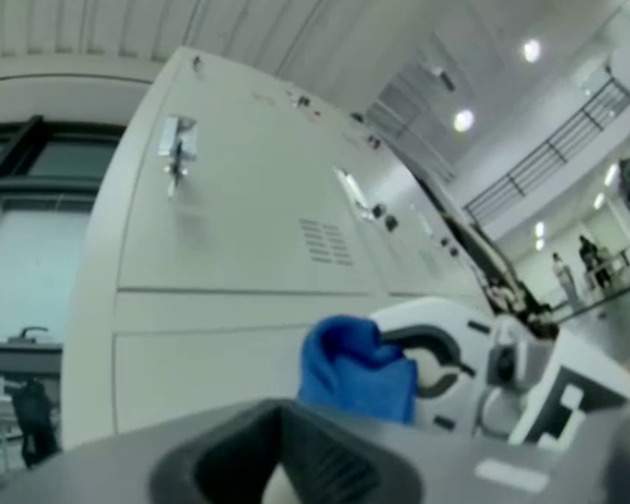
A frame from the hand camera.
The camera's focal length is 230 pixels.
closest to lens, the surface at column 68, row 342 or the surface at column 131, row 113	the surface at column 68, row 342
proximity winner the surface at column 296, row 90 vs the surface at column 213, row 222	the surface at column 213, row 222
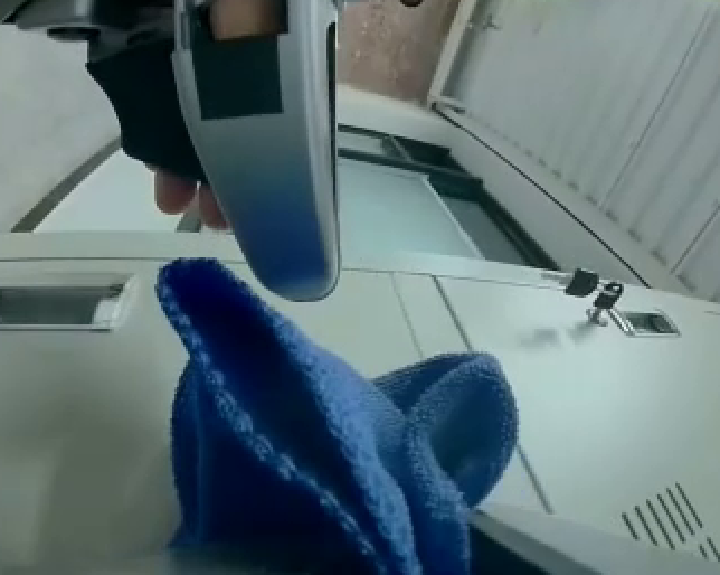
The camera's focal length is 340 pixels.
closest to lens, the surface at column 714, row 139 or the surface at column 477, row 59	the surface at column 714, row 139
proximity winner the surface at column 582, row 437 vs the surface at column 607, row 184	the surface at column 582, row 437
